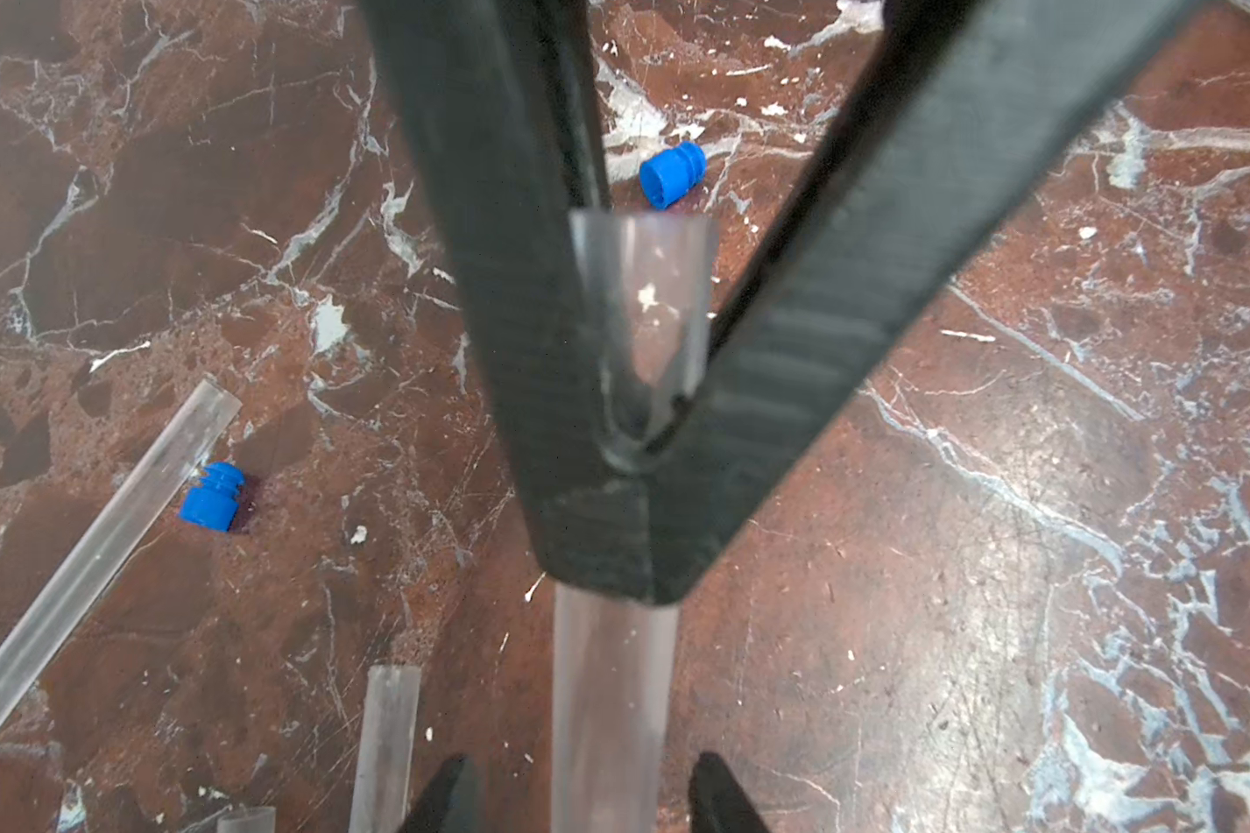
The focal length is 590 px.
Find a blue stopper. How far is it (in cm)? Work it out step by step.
Position in the image: (670, 172)
Endpoints: (644, 192), (703, 153)
Apparent size = sqrt((703 - 644)^2 + (192 - 153)^2) = 71 px
True size: about 2.4 cm
Depth = focal length * true size / apparent size = 590 * 2.4 / 71 = 19.9 cm
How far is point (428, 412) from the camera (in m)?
0.21
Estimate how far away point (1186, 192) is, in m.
0.19
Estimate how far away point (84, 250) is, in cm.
25.4
